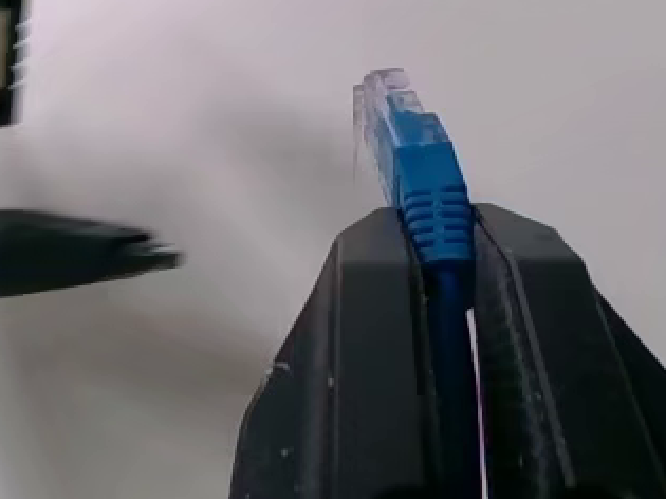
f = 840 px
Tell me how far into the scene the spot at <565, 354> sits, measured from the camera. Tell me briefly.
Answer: Maybe 6.7 cm.
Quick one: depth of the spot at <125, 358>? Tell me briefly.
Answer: Approximately 21.8 cm.
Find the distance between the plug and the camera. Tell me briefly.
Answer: About 10.5 cm from the camera.
